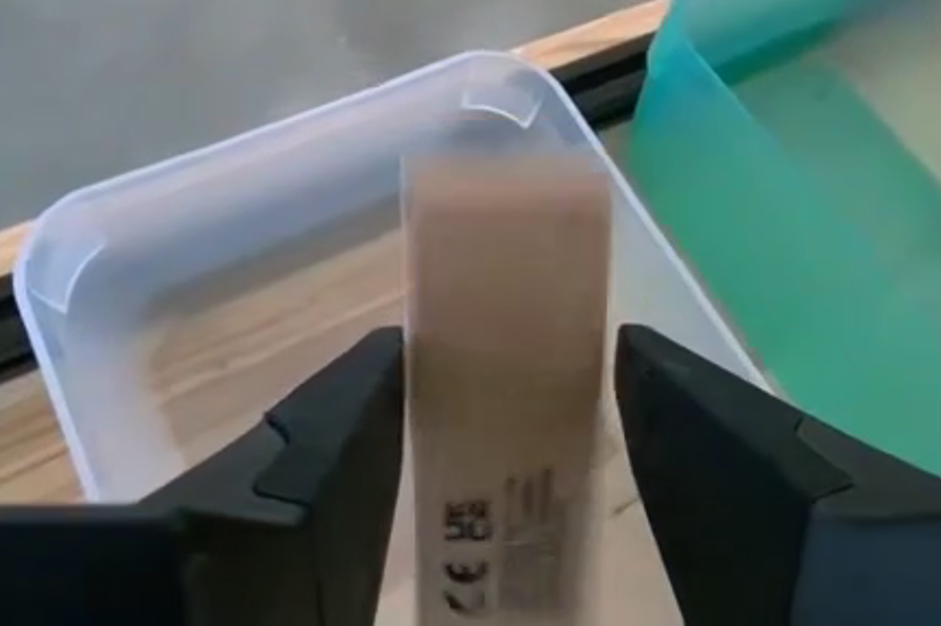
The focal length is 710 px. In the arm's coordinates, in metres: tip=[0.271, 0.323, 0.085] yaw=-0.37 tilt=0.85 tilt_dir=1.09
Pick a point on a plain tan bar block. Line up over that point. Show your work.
Plain tan bar block: pixel (503, 321)
Going straight down, the gripper lands at: (520, 363)
Error right in the image ≈ -0.005 m
Error up in the image ≈ 0.001 m
Image right, in the arm's axes = (cos(yaw), sin(yaw)) = (cos(-0.37), sin(-0.37)) = (0.932, -0.362)
Image up, in the arm's axes = (-sin(yaw), cos(yaw)) = (0.362, 0.932)
Move = error right · image right + error up · image up = -0.005 · (0.932, -0.362) + 0.001 · (0.362, 0.932) = (-0.004, 0.003) m
Target = tip + move = (0.271, 0.323) + (-0.004, 0.003) = (0.267, 0.326) m
Length of the move = √((-0.004)² + 0.003²) = 0.005 m
Lined up before the move (within 0.02 m)? 0.005 < 0.02, so yes
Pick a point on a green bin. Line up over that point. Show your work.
Green bin: pixel (887, 169)
Going straight down, the gripper lands at: (520, 363)
Error right in the image ≈ 0.160 m
Error up in the image ≈ 0.109 m
Image right, in the arm's axes = (cos(yaw), sin(yaw)) = (cos(-0.37), sin(-0.37)) = (0.932, -0.362)
Image up, in the arm's axes = (-sin(yaw), cos(yaw)) = (0.362, 0.932)
Move = error right · image right + error up · image up = 0.160 · (0.932, -0.362) + 0.109 · (0.362, 0.932) = (0.189, 0.044) m
Target = tip + move = (0.271, 0.323) + (0.189, 0.044) = (0.460, 0.367) m
Length of the move = √(0.189² + 0.044²) = 0.194 m
Lined up before the move (within 0.02 m)? 0.194 ≥ 0.02, so no
